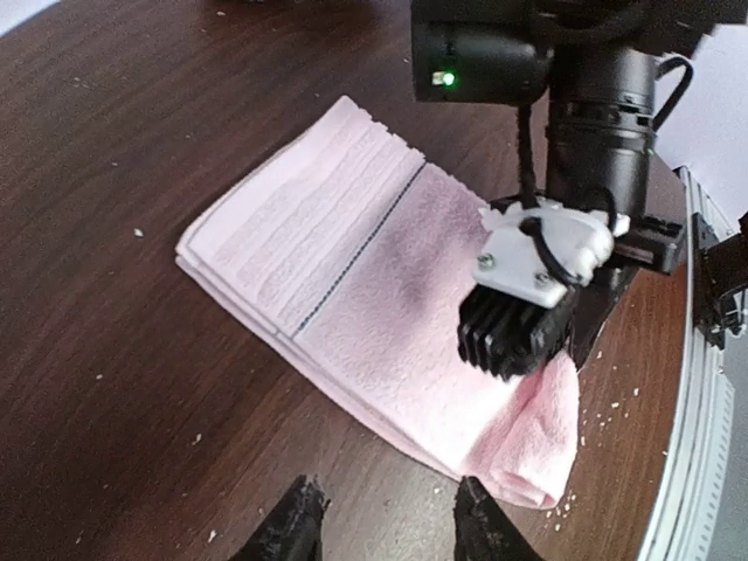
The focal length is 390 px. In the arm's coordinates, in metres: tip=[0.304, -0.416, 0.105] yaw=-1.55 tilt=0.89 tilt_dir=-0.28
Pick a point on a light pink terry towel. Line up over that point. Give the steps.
Light pink terry towel: pixel (339, 251)
Going straight down, the gripper lands at: (319, 475)
Error right in the picture ≈ 0.001 m
Error up in the picture ≈ 0.115 m
Picture right, in the arm's axes = (cos(yaw), sin(yaw)) = (cos(-1.55), sin(-1.55)) = (0.021, -1.000)
Picture up, in the arm's axes = (-sin(yaw), cos(yaw)) = (1.000, 0.021)
Move = error right · picture right + error up · picture up = 0.001 · (0.021, -1.000) + 0.115 · (1.000, 0.021) = (0.115, 0.001) m
New position = tip + move = (0.304, -0.416) + (0.115, 0.001) = (0.419, -0.415) m
Length of the move = √(0.115² + 0.001²) = 0.115 m
Lined up before moving (within 0.02 m)? 0.115 ≥ 0.02, so no
